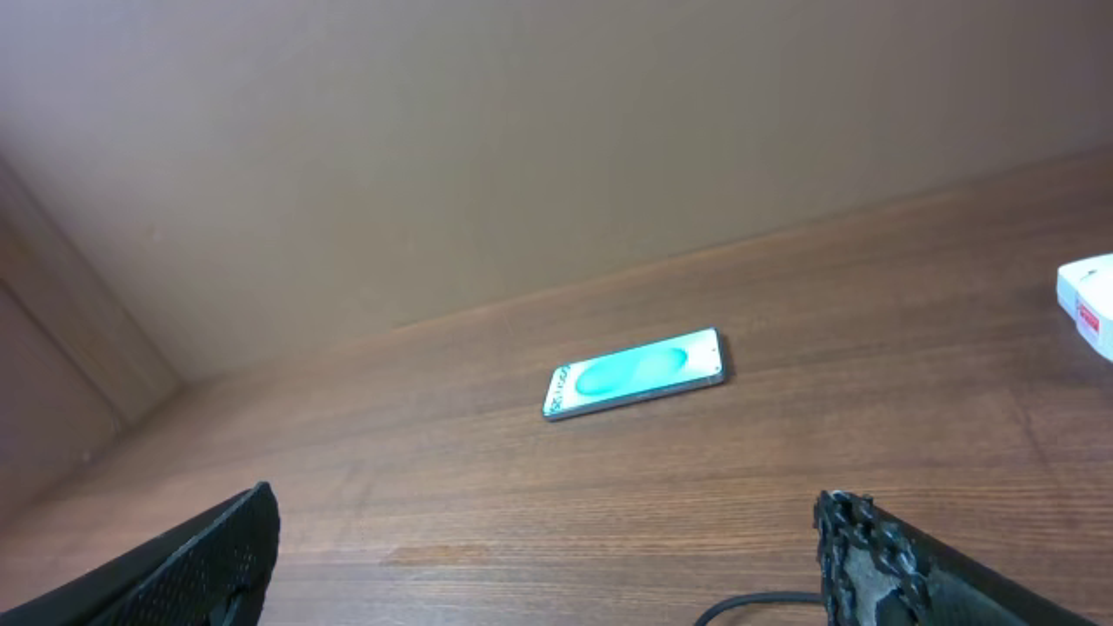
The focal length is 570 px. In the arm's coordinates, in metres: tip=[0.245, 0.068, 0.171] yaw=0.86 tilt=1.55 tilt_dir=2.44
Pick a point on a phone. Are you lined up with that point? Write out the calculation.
Phone: pixel (663, 367)
Going straight down, the gripper lands: below the picture
Offset right in the picture ≈ 0.019 m
Offset up in the picture ≈ 0.306 m
Picture right, in the arm's axes = (cos(yaw), sin(yaw)) = (cos(0.86), sin(0.86)) = (0.652, 0.758)
Picture up, in the arm's axes = (-sin(yaw), cos(yaw)) = (-0.758, 0.652)
Move = offset right × picture right + offset up × picture up = 0.019 × (0.652, 0.758) + 0.306 × (-0.758, 0.652) = (-0.220, 0.214) m
Goal = tip + move = (0.245, 0.068) + (-0.220, 0.214) = (0.025, 0.282) m
Length of the move = √((-0.220)² + 0.214²) = 0.307 m
Lined up (within 0.02 m)? 0.307 ≥ 0.02, so no
